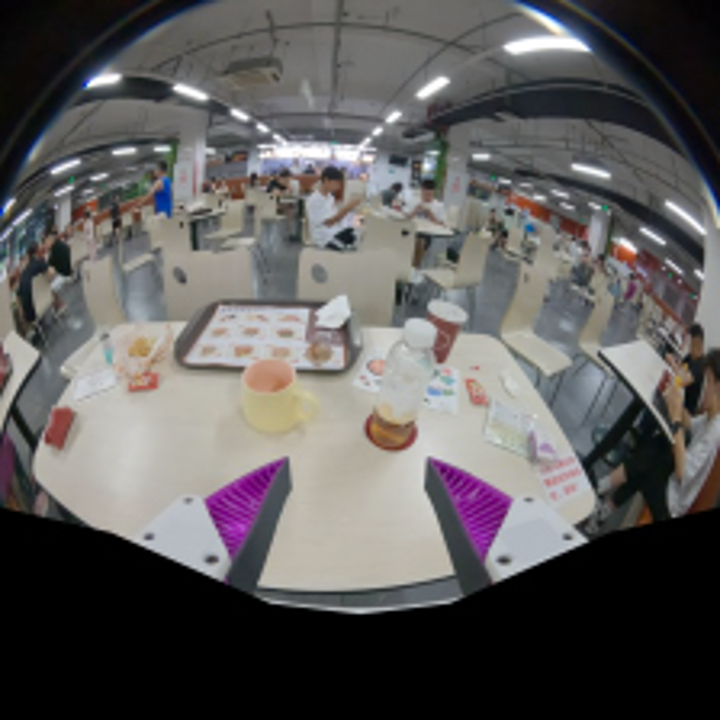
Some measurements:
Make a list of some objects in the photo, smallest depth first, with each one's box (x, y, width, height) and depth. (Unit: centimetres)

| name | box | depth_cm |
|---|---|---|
| clear plastic bottle | [370, 318, 67, 132] | 34.4 |
| yellow mug | [241, 360, 77, 74] | 38.1 |
| red sauce packet | [129, 373, 29, 19] | 46.4 |
| red sauce packet | [466, 379, 23, 26] | 56.5 |
| red paper cup | [428, 302, 41, 61] | 56.7 |
| brown serving tray | [174, 299, 189, 77] | 65.0 |
| white crumpled tissue | [315, 296, 35, 35] | 70.9 |
| beige chair | [164, 248, 90, 73] | 82.2 |
| beige chair | [296, 248, 99, 80] | 95.3 |
| beige chair | [501, 267, 71, 125] | 151.8 |
| beige chair | [360, 215, 55, 71] | 176.1 |
| beige chair | [421, 235, 71, 77] | 197.1 |
| beige chair | [505, 222, 19, 42] | 440.4 |

